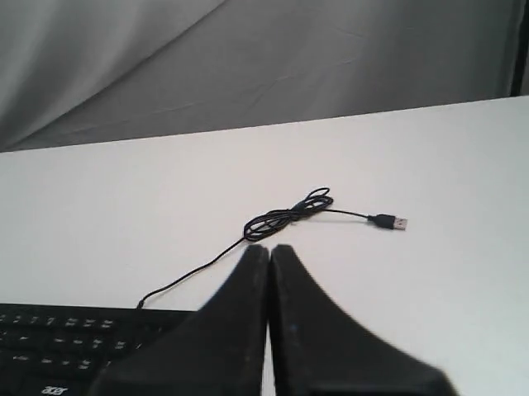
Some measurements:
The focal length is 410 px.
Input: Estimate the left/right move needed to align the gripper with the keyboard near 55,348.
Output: left 0.184 meters
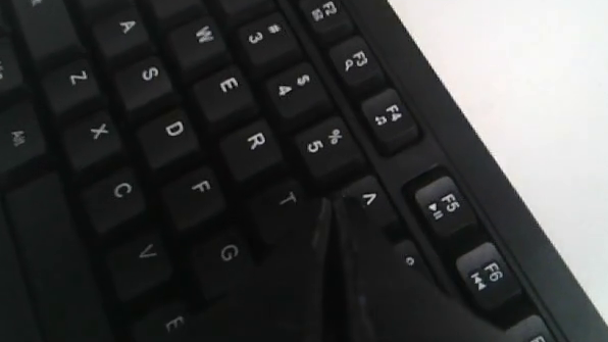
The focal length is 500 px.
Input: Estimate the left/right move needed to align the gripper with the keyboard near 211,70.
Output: left 0.035 meters
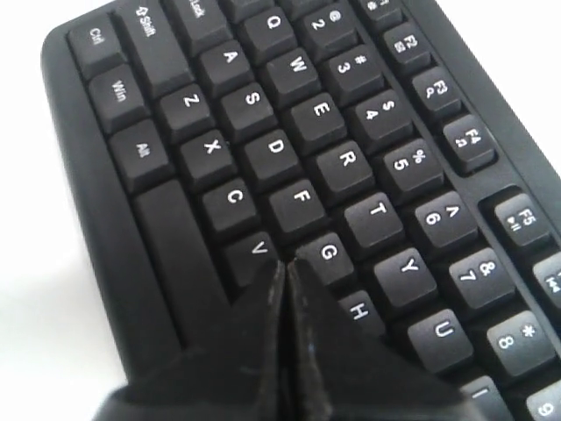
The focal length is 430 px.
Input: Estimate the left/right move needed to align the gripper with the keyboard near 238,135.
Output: left 0.015 meters
